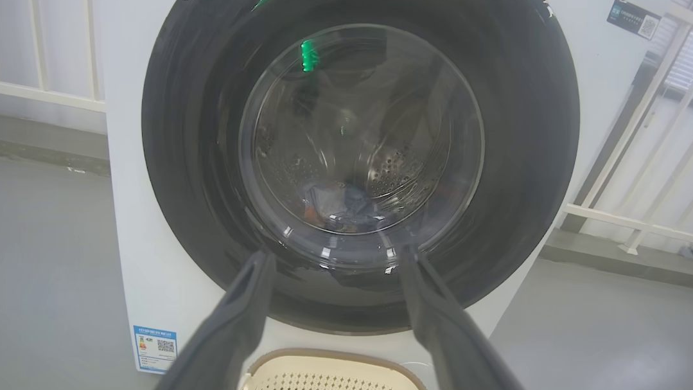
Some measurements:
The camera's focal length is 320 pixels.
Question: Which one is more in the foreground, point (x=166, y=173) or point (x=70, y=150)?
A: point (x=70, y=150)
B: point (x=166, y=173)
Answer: B

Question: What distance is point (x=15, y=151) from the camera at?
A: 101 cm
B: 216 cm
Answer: A

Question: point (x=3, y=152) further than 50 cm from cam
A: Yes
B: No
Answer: A

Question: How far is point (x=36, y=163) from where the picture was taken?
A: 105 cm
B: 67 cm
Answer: A

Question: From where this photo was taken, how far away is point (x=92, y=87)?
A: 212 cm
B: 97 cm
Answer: B

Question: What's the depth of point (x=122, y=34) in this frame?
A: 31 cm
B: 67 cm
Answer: A

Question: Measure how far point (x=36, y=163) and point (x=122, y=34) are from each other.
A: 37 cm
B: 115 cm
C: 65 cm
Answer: B

